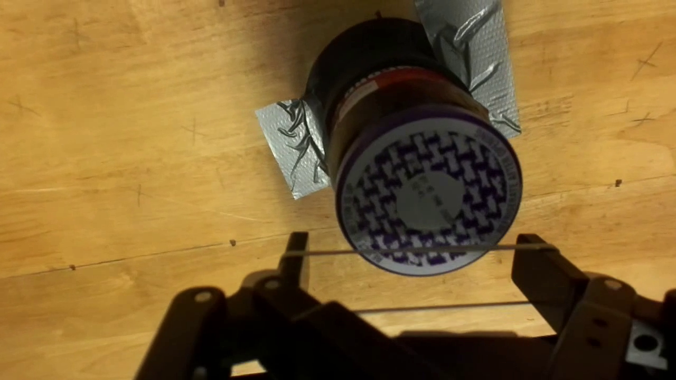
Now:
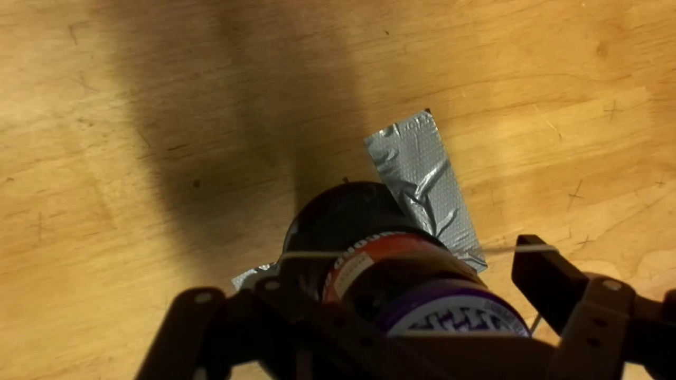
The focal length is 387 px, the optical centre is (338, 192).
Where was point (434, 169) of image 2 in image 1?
[481, 10]
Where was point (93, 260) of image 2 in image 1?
[127, 74]
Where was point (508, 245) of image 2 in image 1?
[550, 111]
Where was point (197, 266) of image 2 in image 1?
[222, 92]
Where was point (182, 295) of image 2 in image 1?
on the gripper
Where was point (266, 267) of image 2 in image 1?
[288, 102]
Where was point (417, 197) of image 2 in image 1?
[456, 44]
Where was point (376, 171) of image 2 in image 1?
[413, 7]
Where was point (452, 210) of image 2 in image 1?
[493, 63]
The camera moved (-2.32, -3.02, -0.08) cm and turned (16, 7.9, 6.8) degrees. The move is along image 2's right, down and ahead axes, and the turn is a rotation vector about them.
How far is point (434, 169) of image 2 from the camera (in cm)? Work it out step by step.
Same point in image 1: (481, 10)
Lens distortion: small
Corrected for the turn = (481, 10) rotated by (-16, -7.9, -6.8) degrees = (400, 123)
Shift in y = 123 − 169 = -46 px
Pixels from centre = 123 − 192 = -69 px
Depth = (focal length × move down − pixels from centre × move ahead) ÷ shift = (387 × (-3.02) − (-69) × (-0.08)) ÷ (-46) = (-1168.74 − 5.52) ÷ (-46) = -1174.26 ÷ (-46) = 25.5 cm
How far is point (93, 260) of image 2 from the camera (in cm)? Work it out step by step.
Same point in image 1: (127, 74)
Lens distortion: small
Corrected for the turn = (127, 74) rotated by (-16, -7.9, -6.8) degrees = (54, 210)
Shift in y = 210 − 260 = -50 px
Pixels from centre = 210 − 192 = 18 px
Depth = (focal length × move down − pixels from centre × move ahead) ÷ shift = (387 × (-3.02) − 18 × (-0.08)) ÷ (-50) = (-1168.74 − (-1.44)) ÷ (-50) = -1167.3 ÷ (-50) = 23.3 cm
